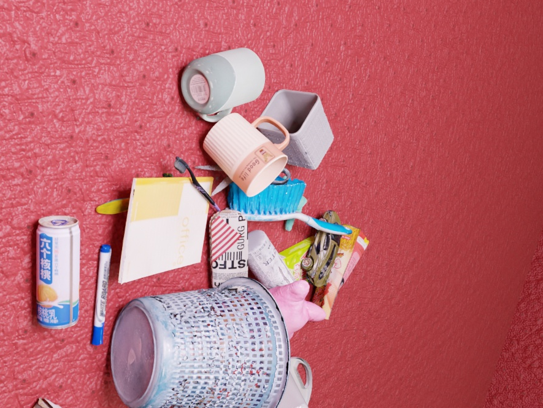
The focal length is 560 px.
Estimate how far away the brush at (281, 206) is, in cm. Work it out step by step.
Edge pixels: (231, 208), (348, 228)
Real span parallel to the image plane ~ 21.5 cm
Span in the image = sqrt((348 - 231)**2 + (228 - 208)**2) = 119 px
Distance from the camera = focal length * real span / span in the image = 560 * 21.5 / 119 = 101.2 cm
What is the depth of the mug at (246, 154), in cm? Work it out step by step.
Edge pixels: (216, 122), (274, 180)
Real span parallel to the image plane ~ 12.6 cm
Span in the image = sqrt((274 - 216)**2 + (180 - 122)**2) = 82 px
Distance from the camera = focal length * real span / span in the image = 560 * 12.6 / 82 = 86.0 cm
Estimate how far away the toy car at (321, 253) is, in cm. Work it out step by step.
Edge pixels: (335, 212), (310, 282)
Real span parallel to the image plane ~ 15.0 cm
Span in the image = sqrt((335 - 310)**2 + (282 - 212)**2) = 74 px
Distance from the camera = focal length * real span / span in the image = 560 * 15.0 / 74 = 113.5 cm
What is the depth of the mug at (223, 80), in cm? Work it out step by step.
Edge pixels: (186, 102), (260, 59)
Real span parallel to the image plane ~ 12.8 cm
Span in the image = sqrt((260 - 186)**2 + (102 - 59)**2) = 86 px
Distance from the camera = focal length * real span / span in the image = 560 * 12.8 / 86 = 83.3 cm
